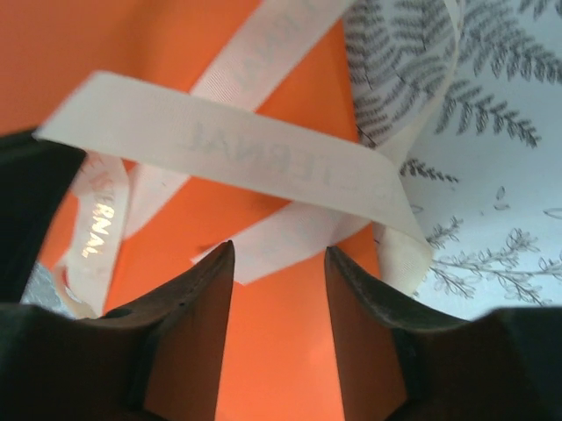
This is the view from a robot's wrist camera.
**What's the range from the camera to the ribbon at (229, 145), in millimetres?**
115 millimetres

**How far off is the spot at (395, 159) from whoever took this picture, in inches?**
5.8 inches

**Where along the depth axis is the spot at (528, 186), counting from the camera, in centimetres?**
12.7 centimetres

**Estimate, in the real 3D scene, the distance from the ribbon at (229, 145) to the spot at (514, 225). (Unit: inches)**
4.5 inches

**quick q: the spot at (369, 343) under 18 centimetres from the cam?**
yes

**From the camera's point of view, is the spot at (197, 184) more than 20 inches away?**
no

